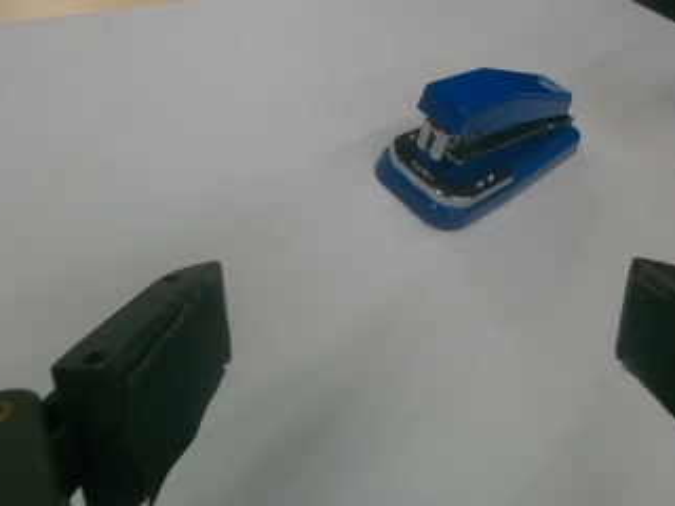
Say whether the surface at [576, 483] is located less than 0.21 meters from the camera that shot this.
Yes

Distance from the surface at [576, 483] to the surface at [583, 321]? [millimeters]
Roughly 70 millimeters

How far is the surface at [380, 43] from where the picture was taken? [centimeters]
Roughly 32.2 centimeters

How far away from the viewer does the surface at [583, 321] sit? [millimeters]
Roughly 192 millimeters

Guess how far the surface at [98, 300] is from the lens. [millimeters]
Roughly 170 millimeters

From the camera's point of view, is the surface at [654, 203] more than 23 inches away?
No

